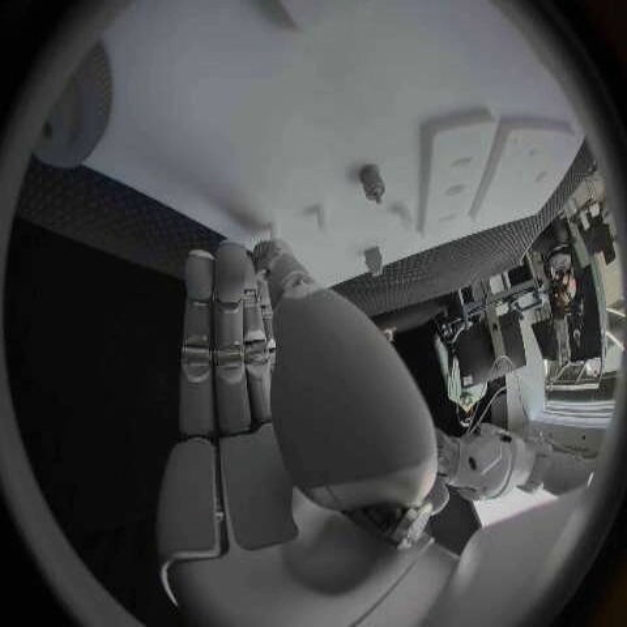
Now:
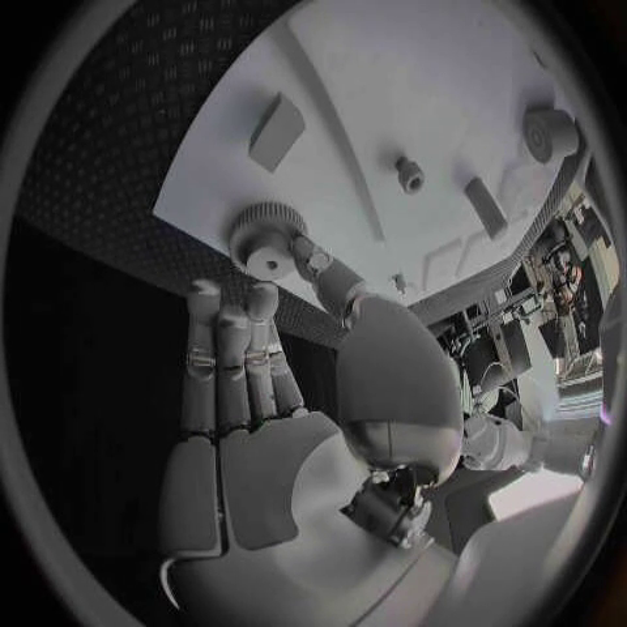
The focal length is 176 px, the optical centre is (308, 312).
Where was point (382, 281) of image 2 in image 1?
[335, 181]
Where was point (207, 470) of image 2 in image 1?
on the gripper
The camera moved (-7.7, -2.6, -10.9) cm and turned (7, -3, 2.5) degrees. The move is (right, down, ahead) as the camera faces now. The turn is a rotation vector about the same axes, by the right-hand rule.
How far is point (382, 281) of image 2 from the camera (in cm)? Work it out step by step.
Same point in image 1: (335, 181)
Lens distortion: too large to triangulate
Depth ~ 22.2 cm
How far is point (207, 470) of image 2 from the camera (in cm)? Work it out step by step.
Same point in image 1: it moves with the camera, so can't triangulate
Depth ~ 5.5 cm
